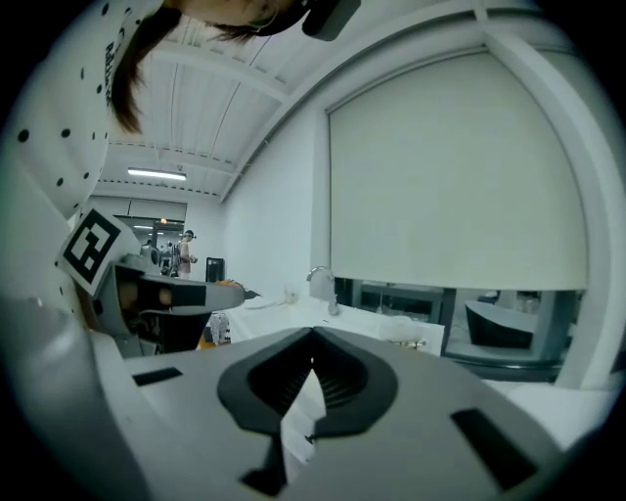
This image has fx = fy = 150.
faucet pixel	column 334, row 305
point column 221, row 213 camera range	3679 mm
